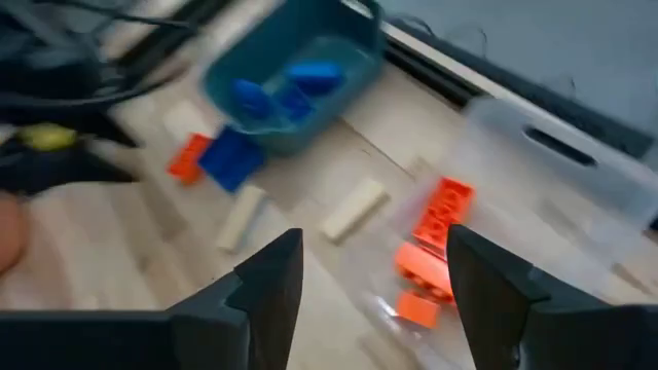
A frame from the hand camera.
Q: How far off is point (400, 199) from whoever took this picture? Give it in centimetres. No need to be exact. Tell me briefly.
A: The camera is 35 cm from point (400, 199).
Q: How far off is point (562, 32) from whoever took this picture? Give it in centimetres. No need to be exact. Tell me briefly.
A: The camera is 138 cm from point (562, 32).
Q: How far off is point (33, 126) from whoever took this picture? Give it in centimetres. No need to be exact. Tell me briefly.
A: The camera is 29 cm from point (33, 126).
